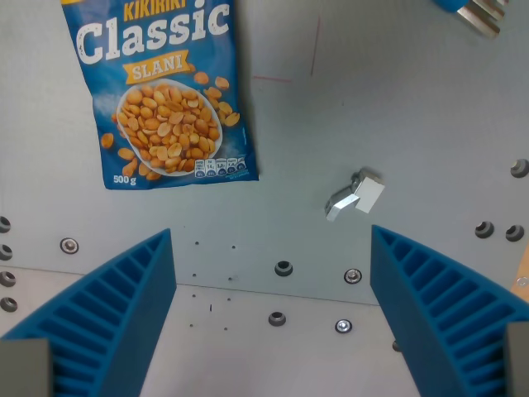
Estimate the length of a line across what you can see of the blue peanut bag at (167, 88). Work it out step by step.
Physical span: about 10.4 cm
Edges: (93, 99), (237, 78)
Apparent span = sqrt((237 - 93)^2 + (99 - 78)^2) = 146 px
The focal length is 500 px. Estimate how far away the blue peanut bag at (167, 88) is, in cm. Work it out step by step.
Distance = focal length * physical span / apparent span = 500 * 10.4 / 146 = 35.6 cm
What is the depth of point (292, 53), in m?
0.351
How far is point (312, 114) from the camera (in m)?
0.369
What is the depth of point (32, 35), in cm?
34.3
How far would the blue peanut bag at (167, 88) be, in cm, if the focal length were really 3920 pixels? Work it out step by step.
Distance = focal length * physical span / apparent span = 3920 * 10.4 / 146 = 279.2 cm
